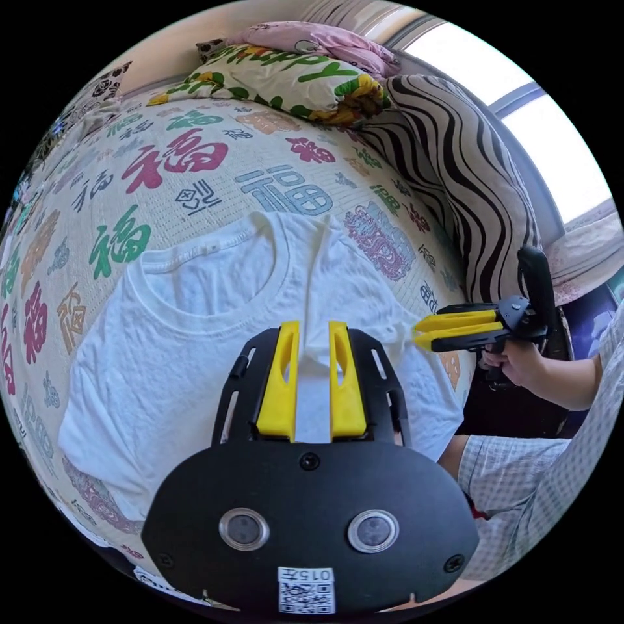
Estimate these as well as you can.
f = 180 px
In this image, the depth of the surface at 317,227 is roughly 11.1 inches.
The camera is separated from the surface at 405,367 by 11.3 inches.
The estimated distance from the surface at 216,182 to the surface at 221,237 is 4.8 inches.
The distance from the camera to the surface at 216,182 comes out to 8.9 inches.
The distance from the camera to the surface at 221,237 is 8.4 inches.
From where the picture was taken, the surface at 374,264 is about 12.5 inches away.
